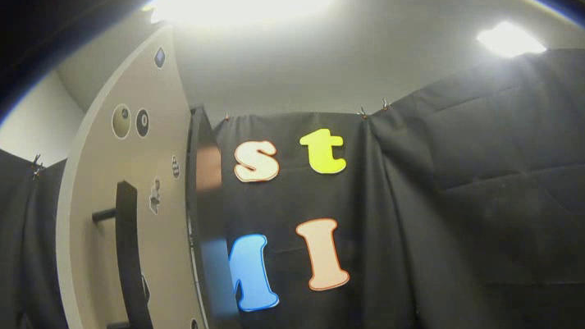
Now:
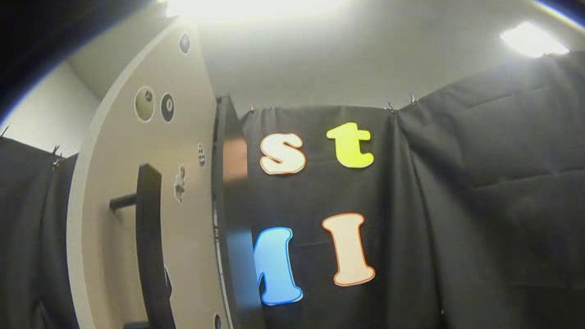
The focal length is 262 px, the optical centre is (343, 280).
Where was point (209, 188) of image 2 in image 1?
[183, 198]
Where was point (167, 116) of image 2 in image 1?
[142, 132]
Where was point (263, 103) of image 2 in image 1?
[238, 111]
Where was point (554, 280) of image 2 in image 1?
[526, 276]
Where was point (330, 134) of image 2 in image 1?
[303, 141]
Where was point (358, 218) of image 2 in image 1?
[331, 223]
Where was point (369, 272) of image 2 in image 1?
[344, 276]
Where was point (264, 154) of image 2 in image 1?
[238, 162]
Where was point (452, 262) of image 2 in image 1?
[424, 264]
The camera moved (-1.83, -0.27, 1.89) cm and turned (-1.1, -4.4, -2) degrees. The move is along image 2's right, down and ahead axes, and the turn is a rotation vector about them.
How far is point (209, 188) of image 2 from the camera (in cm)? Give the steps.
Match in image 1: (183, 198)
Lens distortion: too large to triangulate
Depth: about 38.4 cm
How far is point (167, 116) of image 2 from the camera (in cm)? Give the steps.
Match in image 1: (142, 132)
Lens distortion: too large to triangulate
Depth: about 18.8 cm
